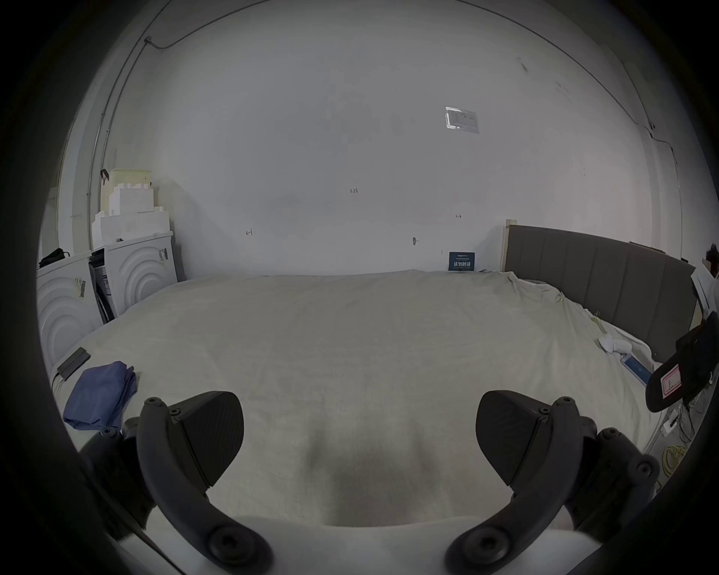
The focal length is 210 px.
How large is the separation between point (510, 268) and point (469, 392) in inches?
39.48

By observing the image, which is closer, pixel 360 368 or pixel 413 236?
pixel 360 368

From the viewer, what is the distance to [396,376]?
1.216 ft

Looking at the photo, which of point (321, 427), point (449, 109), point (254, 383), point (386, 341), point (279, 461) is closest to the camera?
point (279, 461)

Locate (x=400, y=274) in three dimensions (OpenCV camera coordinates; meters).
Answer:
(0.208, -0.073, 1.082)

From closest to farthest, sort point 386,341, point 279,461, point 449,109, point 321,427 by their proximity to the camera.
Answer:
point 279,461, point 321,427, point 386,341, point 449,109

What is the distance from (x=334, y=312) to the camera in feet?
2.099

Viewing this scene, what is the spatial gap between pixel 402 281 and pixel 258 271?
856 mm

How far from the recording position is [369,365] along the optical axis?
0.402 meters

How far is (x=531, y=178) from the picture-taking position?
0.999 m

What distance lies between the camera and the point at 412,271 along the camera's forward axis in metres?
1.156

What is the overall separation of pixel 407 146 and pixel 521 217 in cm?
86.8

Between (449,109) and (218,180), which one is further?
(218,180)

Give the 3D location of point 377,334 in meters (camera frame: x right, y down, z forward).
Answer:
(0.043, 0.114, 0.512)

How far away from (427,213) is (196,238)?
1497 mm

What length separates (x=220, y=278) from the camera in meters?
1.062

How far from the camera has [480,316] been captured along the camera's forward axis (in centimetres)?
57.2

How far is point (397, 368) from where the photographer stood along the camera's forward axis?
0.393m

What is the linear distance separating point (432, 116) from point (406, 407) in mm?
1387

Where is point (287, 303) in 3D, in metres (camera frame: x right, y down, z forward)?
(-0.256, 0.051, 0.714)

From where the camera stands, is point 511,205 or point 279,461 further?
point 511,205

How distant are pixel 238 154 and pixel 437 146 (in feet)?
3.881

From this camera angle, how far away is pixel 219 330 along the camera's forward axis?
1.665 feet
